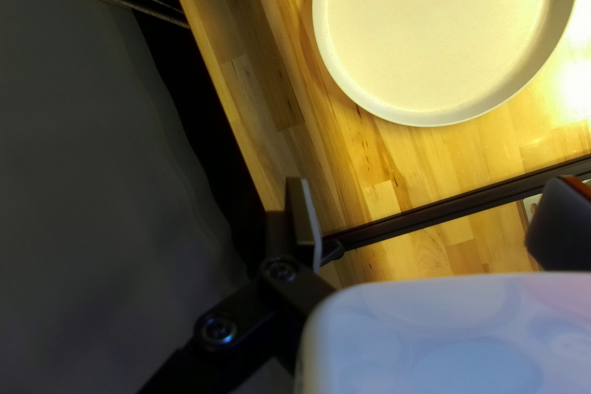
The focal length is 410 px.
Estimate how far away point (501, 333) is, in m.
0.068
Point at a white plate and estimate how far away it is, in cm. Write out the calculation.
Location: (437, 44)
Edge pixels: (320, 52), (551, 52)
Span in the image = 551 - 320 = 231 px
Real span ≈ 22.5 cm
Depth = focal length · real span / span in the image = 410 · 22.5 / 231 = 39.9 cm
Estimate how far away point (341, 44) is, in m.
0.443
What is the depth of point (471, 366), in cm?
6.3
